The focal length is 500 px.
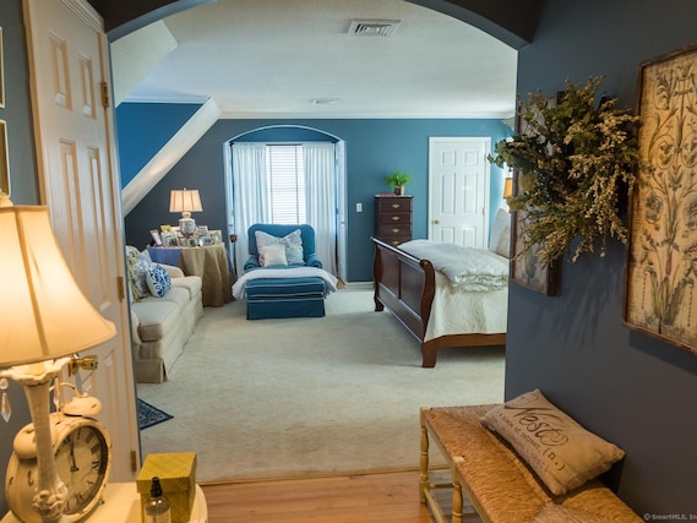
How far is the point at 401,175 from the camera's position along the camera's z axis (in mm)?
6949

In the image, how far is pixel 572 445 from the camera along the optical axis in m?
1.68

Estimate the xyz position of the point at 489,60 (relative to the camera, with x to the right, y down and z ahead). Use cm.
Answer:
(114, -163, 411)

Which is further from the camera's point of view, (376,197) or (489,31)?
(376,197)

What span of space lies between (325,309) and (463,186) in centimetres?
294

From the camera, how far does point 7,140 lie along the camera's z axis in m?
1.29

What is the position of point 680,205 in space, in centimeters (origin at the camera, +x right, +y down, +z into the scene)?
(88, -15, 136)

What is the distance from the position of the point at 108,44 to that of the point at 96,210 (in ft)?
2.37

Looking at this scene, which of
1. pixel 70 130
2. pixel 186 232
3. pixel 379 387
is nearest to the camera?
pixel 70 130

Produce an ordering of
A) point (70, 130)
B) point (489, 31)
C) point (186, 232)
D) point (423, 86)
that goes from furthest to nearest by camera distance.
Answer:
point (186, 232), point (423, 86), point (489, 31), point (70, 130)

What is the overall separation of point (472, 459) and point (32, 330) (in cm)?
153

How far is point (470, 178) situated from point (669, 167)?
20.0 feet

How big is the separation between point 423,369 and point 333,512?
76.0 inches

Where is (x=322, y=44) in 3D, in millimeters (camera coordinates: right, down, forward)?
(-180, -1503, 3479)

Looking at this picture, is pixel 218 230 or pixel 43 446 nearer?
pixel 43 446

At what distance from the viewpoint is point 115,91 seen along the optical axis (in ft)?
10.6

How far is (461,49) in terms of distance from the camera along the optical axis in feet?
12.2

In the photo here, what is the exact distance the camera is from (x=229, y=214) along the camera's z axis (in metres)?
6.96

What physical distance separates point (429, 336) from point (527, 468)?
88.1 inches

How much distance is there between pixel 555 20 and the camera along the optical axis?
6.57 ft

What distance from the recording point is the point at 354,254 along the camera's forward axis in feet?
23.7

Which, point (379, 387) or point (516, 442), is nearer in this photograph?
point (516, 442)

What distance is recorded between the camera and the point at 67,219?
5.44ft
